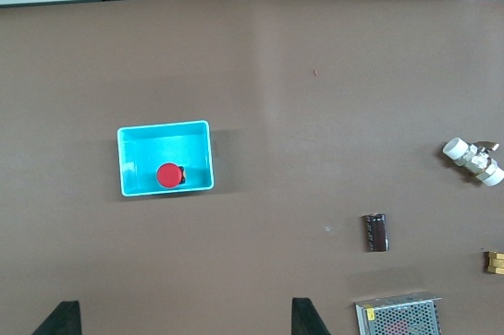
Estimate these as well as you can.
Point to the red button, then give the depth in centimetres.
(169, 174), 54.5 cm
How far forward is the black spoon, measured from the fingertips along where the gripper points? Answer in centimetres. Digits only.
Not found
